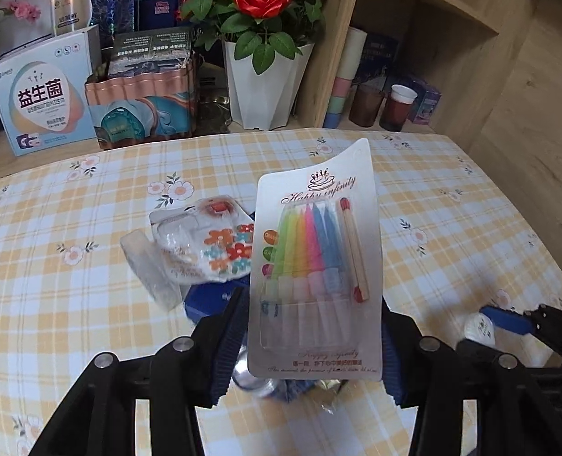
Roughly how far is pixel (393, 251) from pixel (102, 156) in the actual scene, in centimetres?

49.1

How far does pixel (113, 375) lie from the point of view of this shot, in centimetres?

6.1

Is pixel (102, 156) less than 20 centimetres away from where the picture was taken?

no

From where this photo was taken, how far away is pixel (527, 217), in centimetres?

53.9

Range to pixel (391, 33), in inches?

26.9

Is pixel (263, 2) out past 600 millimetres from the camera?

no

